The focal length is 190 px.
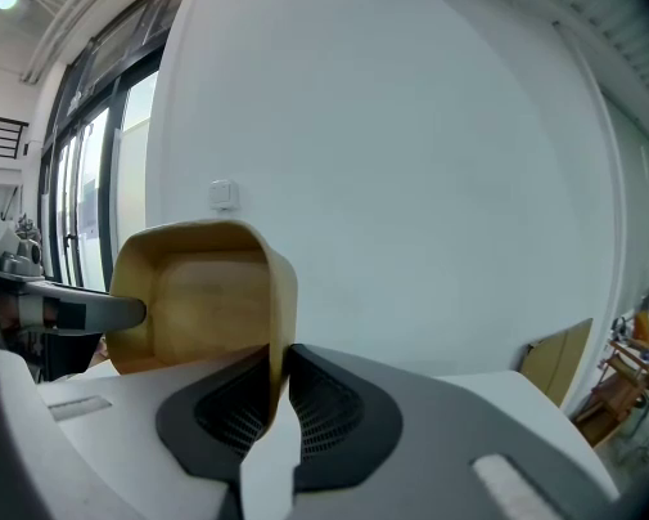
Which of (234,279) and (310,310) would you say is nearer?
(234,279)

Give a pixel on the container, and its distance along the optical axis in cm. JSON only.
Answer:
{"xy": [194, 294], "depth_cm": 13.2}

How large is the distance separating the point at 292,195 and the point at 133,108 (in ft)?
5.484

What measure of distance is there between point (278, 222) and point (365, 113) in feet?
1.295

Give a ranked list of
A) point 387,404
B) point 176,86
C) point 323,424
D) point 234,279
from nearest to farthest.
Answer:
point 387,404 < point 323,424 < point 234,279 < point 176,86

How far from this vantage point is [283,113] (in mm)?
474

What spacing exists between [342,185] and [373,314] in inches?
14.34

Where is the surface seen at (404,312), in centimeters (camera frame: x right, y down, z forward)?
(22.8, 14.7, 54.0)

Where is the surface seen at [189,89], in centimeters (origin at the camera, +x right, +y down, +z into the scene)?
(-47.2, -63.7, 45.9)

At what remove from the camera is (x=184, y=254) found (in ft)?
0.445

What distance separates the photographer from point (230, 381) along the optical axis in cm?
6.3

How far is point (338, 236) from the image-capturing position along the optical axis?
20.60 inches

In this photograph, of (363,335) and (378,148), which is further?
(363,335)

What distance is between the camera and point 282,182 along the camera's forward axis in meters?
0.509

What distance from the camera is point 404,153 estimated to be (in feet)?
1.570

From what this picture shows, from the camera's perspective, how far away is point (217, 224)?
4.50 inches

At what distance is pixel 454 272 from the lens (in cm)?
51.8

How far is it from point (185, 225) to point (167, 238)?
2.9cm
